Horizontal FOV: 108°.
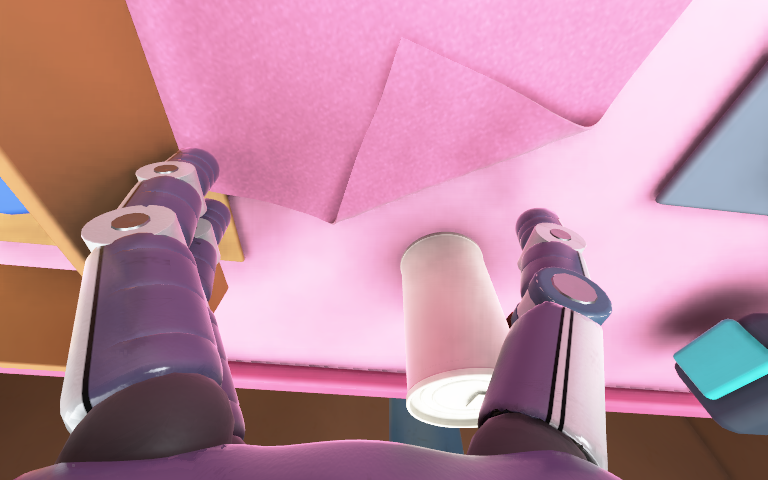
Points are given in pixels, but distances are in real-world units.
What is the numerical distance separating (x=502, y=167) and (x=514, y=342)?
4.19 inches

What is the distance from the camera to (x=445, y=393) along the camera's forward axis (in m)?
0.12

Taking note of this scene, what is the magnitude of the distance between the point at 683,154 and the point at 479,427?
0.18 metres

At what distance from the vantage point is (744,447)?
1.29 m

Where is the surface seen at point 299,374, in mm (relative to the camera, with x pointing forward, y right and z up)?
(274, -83, -132)

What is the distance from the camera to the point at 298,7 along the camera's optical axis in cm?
10.8

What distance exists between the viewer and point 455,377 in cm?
10.7

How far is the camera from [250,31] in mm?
113

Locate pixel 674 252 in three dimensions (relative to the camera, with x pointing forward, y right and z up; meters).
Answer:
(0.183, 0.190, -0.008)

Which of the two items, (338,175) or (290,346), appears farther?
(290,346)

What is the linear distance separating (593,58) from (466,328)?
125 millimetres

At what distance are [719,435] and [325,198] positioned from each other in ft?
7.59

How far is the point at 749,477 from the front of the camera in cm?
126.8

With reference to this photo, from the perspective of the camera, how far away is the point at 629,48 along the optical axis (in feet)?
0.37

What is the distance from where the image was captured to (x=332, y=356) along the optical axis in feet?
0.89

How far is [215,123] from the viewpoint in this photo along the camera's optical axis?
131 millimetres

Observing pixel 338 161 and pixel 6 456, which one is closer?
pixel 338 161

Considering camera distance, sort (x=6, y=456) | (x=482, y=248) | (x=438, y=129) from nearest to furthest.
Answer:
1. (x=438, y=129)
2. (x=482, y=248)
3. (x=6, y=456)

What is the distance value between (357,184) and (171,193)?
8.3 cm

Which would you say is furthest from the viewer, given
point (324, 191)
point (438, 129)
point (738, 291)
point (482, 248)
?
point (738, 291)

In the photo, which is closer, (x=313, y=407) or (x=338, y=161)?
(x=338, y=161)

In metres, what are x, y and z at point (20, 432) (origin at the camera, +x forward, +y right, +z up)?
(1.183, -1.539, -0.815)

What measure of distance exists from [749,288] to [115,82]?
37.6 centimetres
